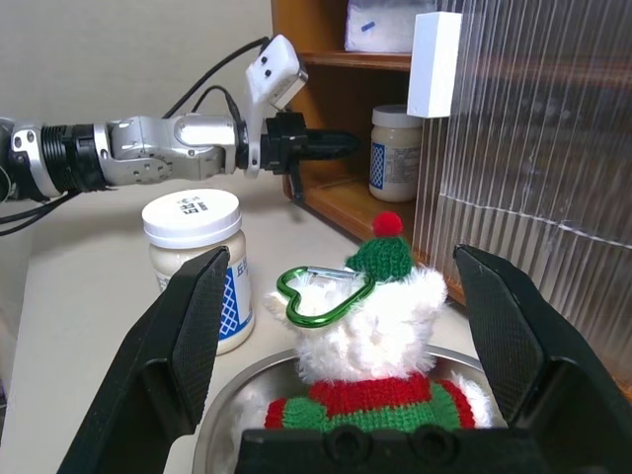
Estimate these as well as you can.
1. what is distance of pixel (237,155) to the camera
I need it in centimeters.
36.7
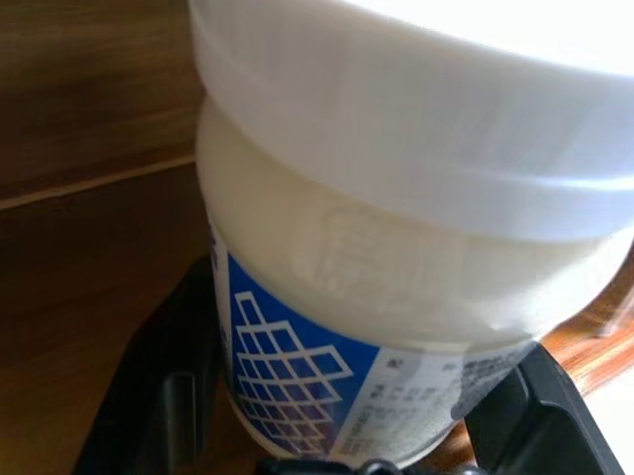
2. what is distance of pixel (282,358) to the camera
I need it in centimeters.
6.3
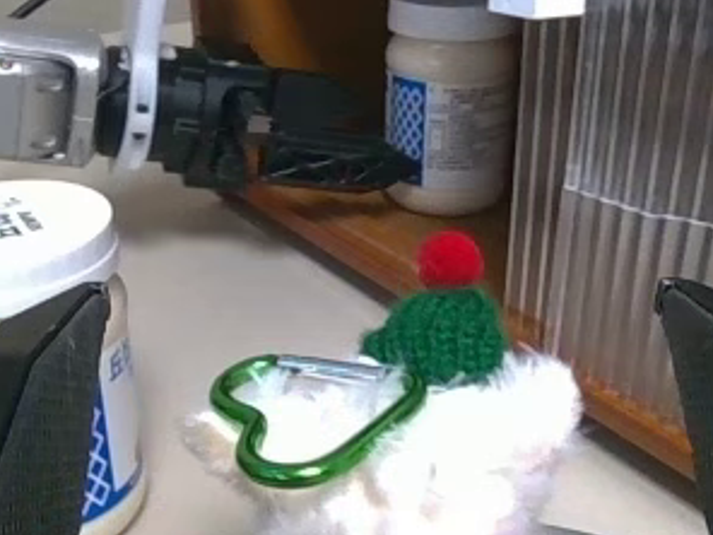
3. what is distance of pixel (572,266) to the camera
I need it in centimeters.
29.8
